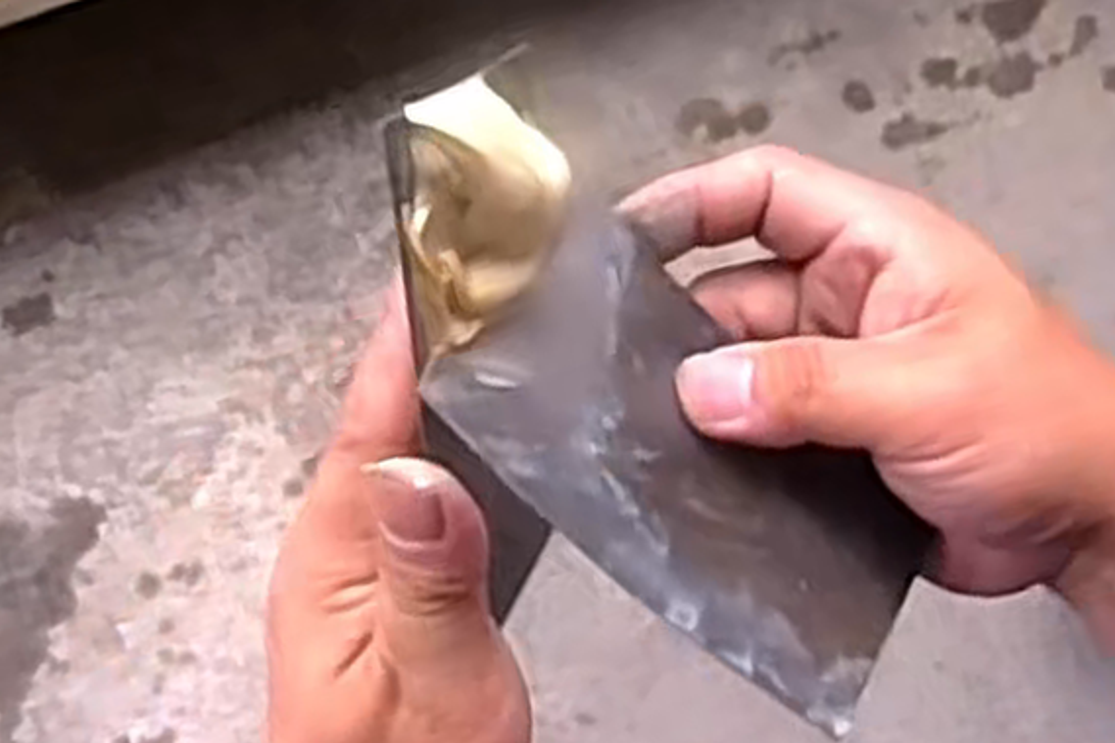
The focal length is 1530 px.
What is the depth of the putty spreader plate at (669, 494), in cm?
34.1
